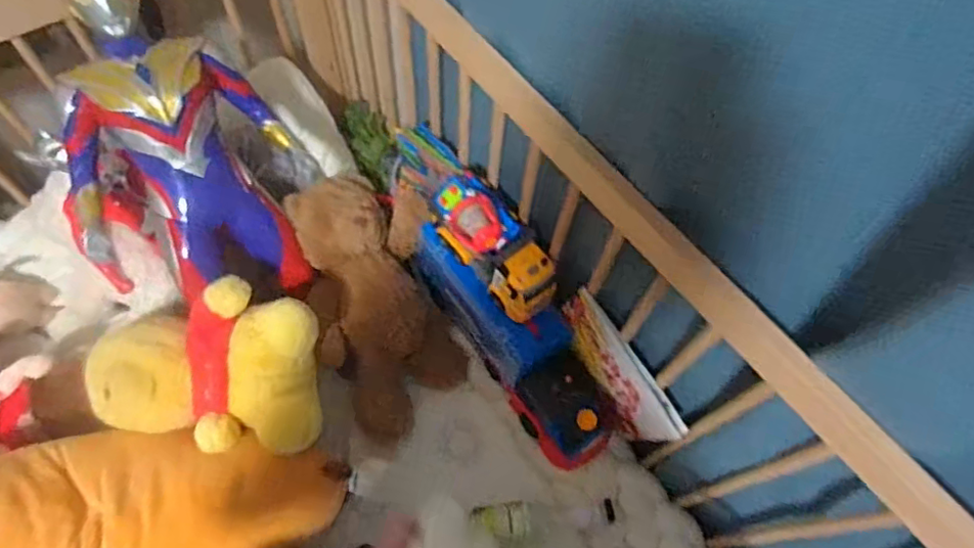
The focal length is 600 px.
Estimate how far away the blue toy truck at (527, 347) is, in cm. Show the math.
Edges: (430, 224), (594, 457)
Actual size ~ 41.8 cm
Size in the image = sqrt((594 - 430)**2 + (457 - 224)**2) = 285 px
Distance from the camera = focal length * actual size / size in the image = 600 * 41.8 / 285 = 88.0 cm
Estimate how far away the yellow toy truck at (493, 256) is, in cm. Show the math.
Edges: (443, 181), (548, 305)
Actual size ~ 21.8 cm
Size in the image = sqrt((548 - 443)**2 + (305 - 181)**2) = 162 px
Distance from the camera = focal length * actual size / size in the image = 600 * 21.8 / 162 = 80.7 cm
